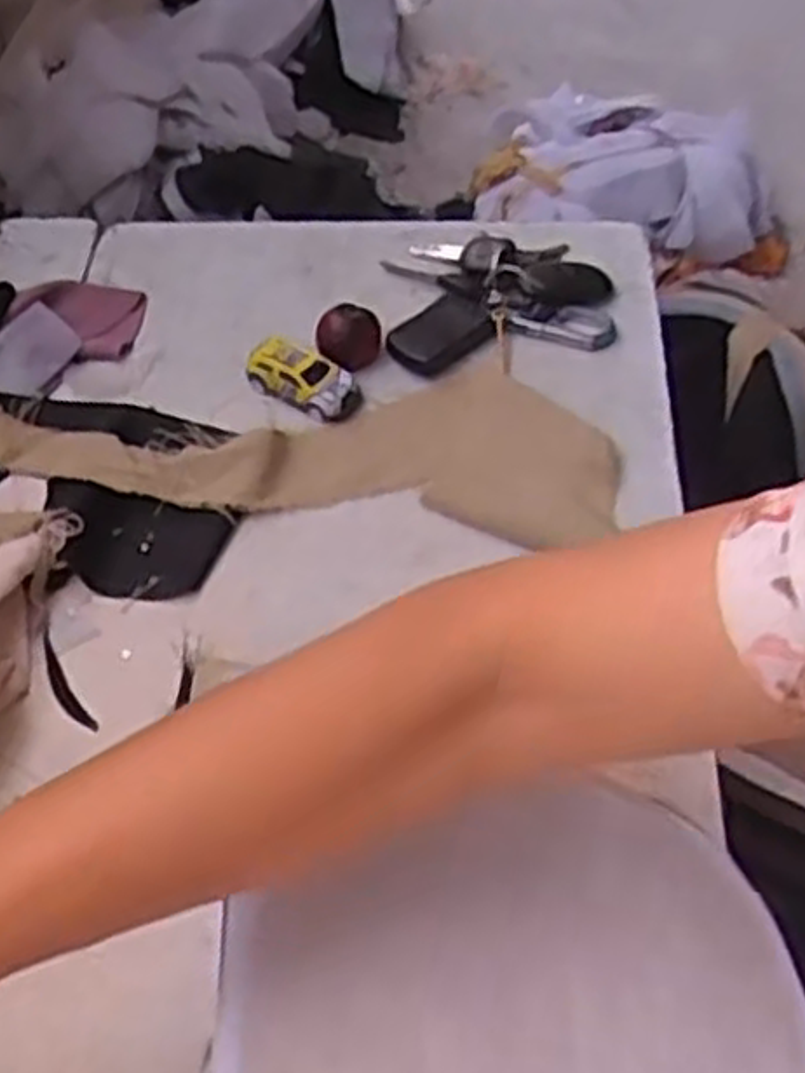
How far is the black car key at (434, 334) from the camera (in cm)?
65.8
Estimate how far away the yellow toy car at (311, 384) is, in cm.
64.1
